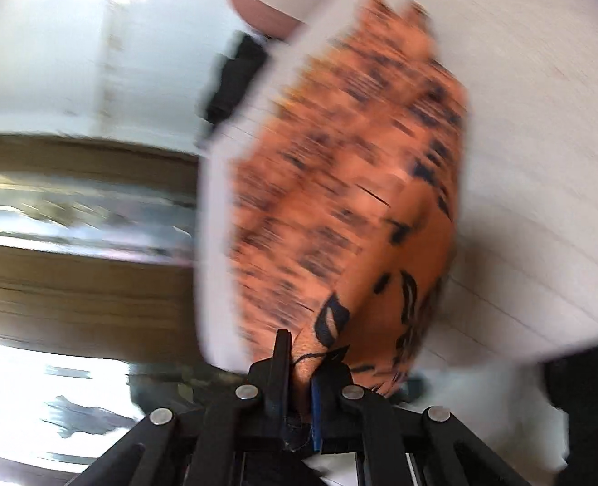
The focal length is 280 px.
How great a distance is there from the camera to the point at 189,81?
95.1 centimetres

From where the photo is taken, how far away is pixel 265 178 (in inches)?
17.52

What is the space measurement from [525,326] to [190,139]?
145.2cm

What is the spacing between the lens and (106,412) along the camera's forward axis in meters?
0.910

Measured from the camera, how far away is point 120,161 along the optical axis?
1072mm

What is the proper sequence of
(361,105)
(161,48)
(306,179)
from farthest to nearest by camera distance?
1. (161,48)
2. (306,179)
3. (361,105)

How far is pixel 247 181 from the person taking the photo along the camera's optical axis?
49.1cm

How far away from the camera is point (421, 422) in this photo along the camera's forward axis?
63mm

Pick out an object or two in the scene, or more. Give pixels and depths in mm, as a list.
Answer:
- orange garment (350, 198): 304 mm

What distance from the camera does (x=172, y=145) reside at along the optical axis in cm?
121.8

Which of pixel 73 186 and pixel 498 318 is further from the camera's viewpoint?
pixel 73 186

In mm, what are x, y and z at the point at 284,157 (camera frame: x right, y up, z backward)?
(-22, 129, -408)

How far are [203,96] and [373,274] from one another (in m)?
1.234

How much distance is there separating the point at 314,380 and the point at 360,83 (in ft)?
1.076

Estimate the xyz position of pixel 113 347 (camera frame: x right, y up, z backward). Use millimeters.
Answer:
(-731, -395, -860)

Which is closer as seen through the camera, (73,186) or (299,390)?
(299,390)

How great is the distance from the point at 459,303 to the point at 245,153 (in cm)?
57.0

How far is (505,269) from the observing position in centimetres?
16.9
